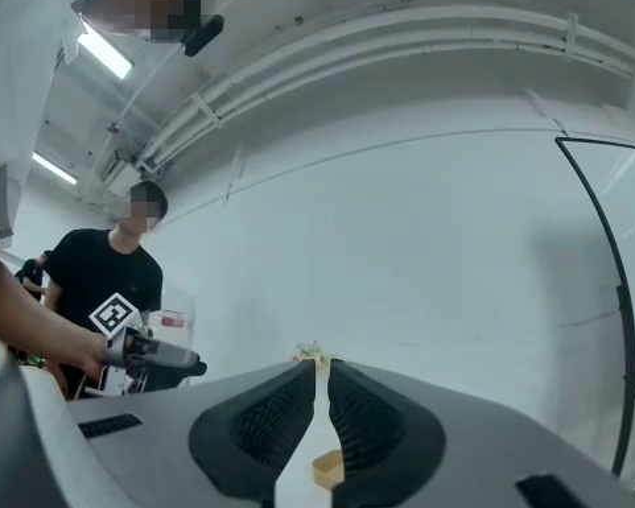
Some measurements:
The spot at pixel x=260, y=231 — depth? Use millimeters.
Its depth is about 1246 millimeters.
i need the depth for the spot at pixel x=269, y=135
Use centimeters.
That's 175.2 centimeters.
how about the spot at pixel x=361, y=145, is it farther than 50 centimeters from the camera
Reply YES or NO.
YES
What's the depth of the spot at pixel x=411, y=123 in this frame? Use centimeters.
Estimated at 111.4 centimeters.
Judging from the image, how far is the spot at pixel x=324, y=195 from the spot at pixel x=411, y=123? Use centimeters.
The distance is about 78.5 centimeters.
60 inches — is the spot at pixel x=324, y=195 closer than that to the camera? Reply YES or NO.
YES
